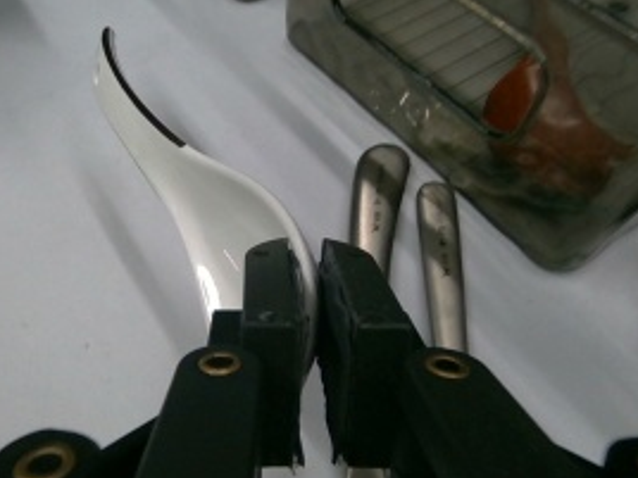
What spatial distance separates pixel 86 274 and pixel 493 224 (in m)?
0.14

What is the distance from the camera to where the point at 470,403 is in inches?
2.49

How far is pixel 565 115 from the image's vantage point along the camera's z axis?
0.14 metres

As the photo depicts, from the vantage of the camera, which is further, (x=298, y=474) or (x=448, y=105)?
(x=448, y=105)

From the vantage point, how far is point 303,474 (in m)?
0.14

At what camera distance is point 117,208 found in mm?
177

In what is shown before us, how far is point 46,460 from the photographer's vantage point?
0.05 meters

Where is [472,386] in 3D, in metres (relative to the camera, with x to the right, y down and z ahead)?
(0.019, 0.018, 0.066)

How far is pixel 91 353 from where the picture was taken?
148mm

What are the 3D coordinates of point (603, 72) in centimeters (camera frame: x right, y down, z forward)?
(6.2, -3.7, 12.3)

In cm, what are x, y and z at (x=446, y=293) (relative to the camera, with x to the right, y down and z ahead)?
(3.7, 1.6, 16.1)

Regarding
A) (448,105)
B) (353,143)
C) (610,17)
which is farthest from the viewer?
(353,143)

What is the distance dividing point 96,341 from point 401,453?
0.11 meters

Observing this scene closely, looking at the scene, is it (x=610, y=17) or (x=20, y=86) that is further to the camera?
(x=20, y=86)

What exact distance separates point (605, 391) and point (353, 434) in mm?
107

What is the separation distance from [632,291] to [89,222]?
0.18 m

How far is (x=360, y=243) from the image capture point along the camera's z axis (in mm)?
169

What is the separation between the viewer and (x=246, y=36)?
230 mm

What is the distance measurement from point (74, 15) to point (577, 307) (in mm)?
243

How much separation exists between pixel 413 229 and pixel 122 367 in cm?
10.3

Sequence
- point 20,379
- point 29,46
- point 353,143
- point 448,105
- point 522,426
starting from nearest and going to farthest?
point 522,426, point 20,379, point 448,105, point 353,143, point 29,46

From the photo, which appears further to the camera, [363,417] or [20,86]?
[20,86]

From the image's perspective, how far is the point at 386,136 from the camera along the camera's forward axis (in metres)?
0.20
